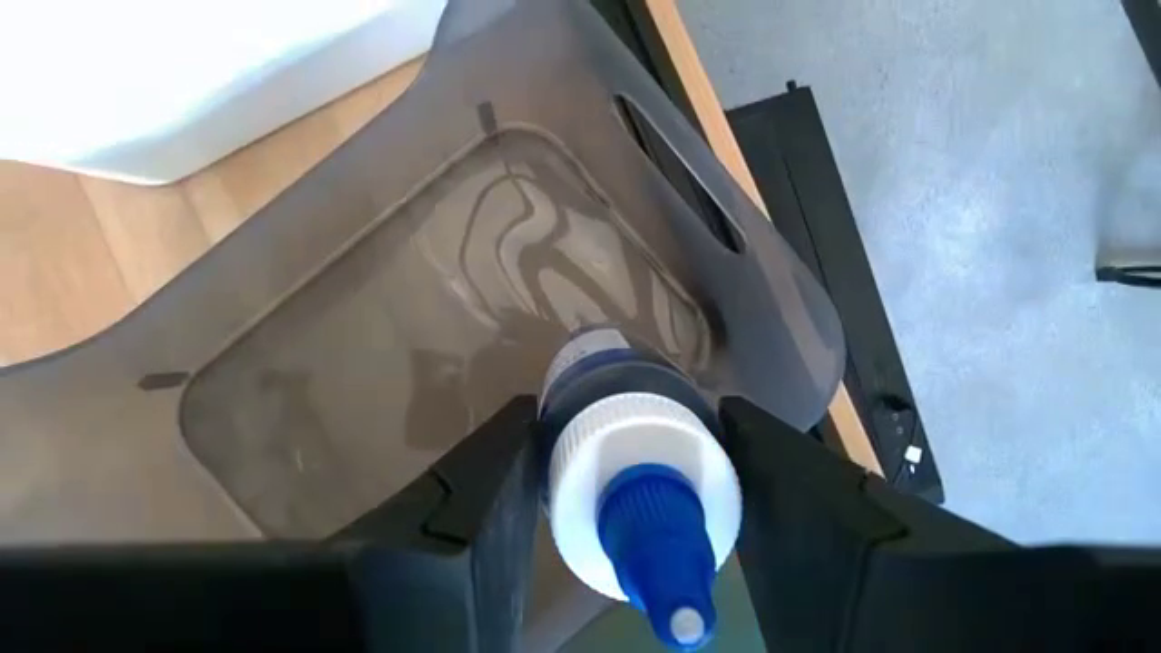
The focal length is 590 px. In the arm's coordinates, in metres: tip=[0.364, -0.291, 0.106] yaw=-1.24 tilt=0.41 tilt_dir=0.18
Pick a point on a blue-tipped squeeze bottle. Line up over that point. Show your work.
Blue-tipped squeeze bottle: pixel (639, 488)
Going straight down, the gripper lands at: (635, 423)
Gap right in the picture ≈ -0.004 m
Gap up in the picture ≈ -0.006 m
Picture right, in the arm's axes = (cos(yaw), sin(yaw)) = (cos(-1.24), sin(-1.24)) = (0.325, -0.946)
Picture up, in the arm's axes = (-sin(yaw), cos(yaw)) = (0.946, 0.325)
Move = gap right × picture right + gap up × picture up = -0.004 × (0.325, -0.946) + (-0.006) × (0.946, 0.325) = (-0.007, 0.002) m
Target = tip + move = (0.364, -0.291) + (-0.007, 0.002) = (0.357, -0.289) m
Length of the move = √((-0.007)² + 0.002²) = 0.007 m
Lined up before the move (within 0.02 m)? 0.007 < 0.02, so yes
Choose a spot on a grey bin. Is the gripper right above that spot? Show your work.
Grey bin: pixel (380, 345)
Going straight down, the gripper lands at: (635, 423)
Gap right in the picture ≈ -0.077 m
Gap up in the picture ≈ 0.015 m
Picture right, in the arm's axes = (cos(yaw), sin(yaw)) = (cos(-1.24), sin(-1.24)) = (0.325, -0.946)
Picture up, in the arm's axes = (-sin(yaw), cos(yaw)) = (0.946, 0.325)
Move = gap right × picture right + gap up × picture up = -0.077 × (0.325, -0.946) + 0.015 × (0.946, 0.325) = (-0.011, 0.078) m
Target = tip + move = (0.364, -0.291) + (-0.011, 0.078) = (0.353, -0.213) m
Length of the move = √((-0.011)² + 0.078²) = 0.079 m
Lined up (within 0.02 m)? 0.079 ≥ 0.02, so no
